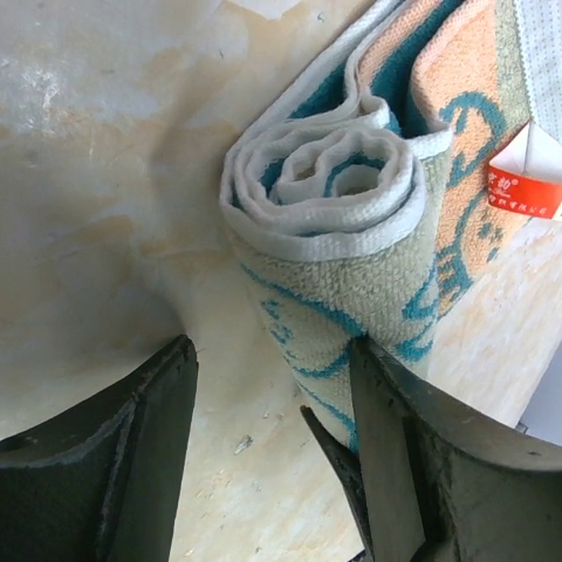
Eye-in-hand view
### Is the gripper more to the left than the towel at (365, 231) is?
yes

